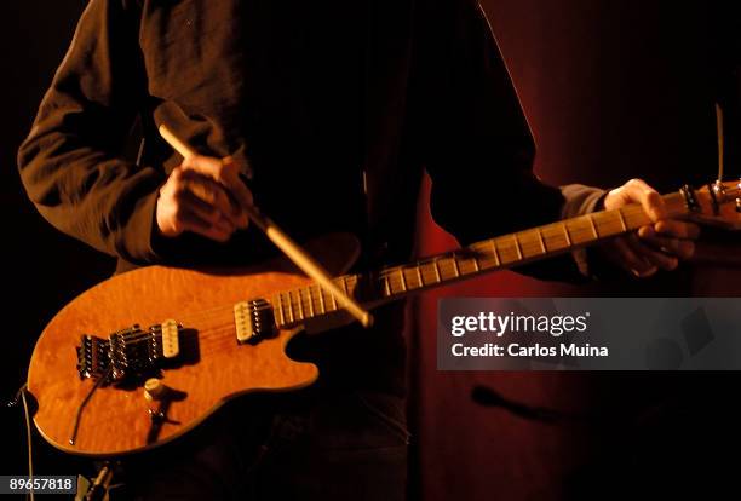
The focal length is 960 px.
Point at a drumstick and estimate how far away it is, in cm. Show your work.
Pixel: (286, 243)
Opposite edges: (160, 127), (371, 323)
Span in pixels = √((371 − 160)² + (323 − 127)²) = 288 px
Physical span ≈ 30.2 cm
Distance = focal length × physical span ÷ span in pixels = 960 × 30.2 ÷ 288 = 100.7 cm
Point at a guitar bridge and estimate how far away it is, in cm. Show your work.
Pixel: (128, 352)
Opposite edges: (78, 366), (178, 340)
Span in pixels = √((178 − 78)² + (366 − 340)²) = 103 px
Physical span ≈ 11.7 cm
Distance = focal length × physical span ÷ span in pixels = 960 × 11.7 ÷ 103 = 109.0 cm
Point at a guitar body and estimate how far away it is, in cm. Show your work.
Pixel: (195, 375)
Opposite edges: (35, 414), (357, 254)
Span in pixels = √((357 − 35)² + (414 − 254)²) = 360 px
Physical span ≈ 40.5 cm
Distance = focal length × physical span ÷ span in pixels = 960 × 40.5 ÷ 360 = 108.0 cm
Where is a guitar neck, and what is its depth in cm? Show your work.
Pixel: (469, 261)
Opposite edges: (276, 312), (683, 203)
Span in pixels = √((683 − 276)² + (312 − 203)²) = 421 px
Physical span ≈ 46.3 cm
Distance = focal length × physical span ÷ span in pixels = 960 × 46.3 ÷ 421 = 105.6 cm
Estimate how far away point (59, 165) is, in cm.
113.0
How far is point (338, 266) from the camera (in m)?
1.068
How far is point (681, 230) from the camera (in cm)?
104.5
